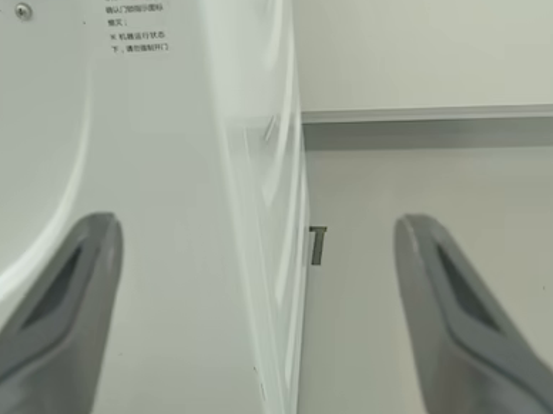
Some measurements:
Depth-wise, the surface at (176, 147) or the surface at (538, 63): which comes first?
Between the surface at (176, 147) and the surface at (538, 63), the one more in the foreground is the surface at (176, 147).

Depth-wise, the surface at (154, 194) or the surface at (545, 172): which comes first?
Between the surface at (154, 194) and the surface at (545, 172), the one more in the foreground is the surface at (154, 194).

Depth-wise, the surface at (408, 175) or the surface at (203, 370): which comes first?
Between the surface at (408, 175) and the surface at (203, 370), the one more in the foreground is the surface at (203, 370).

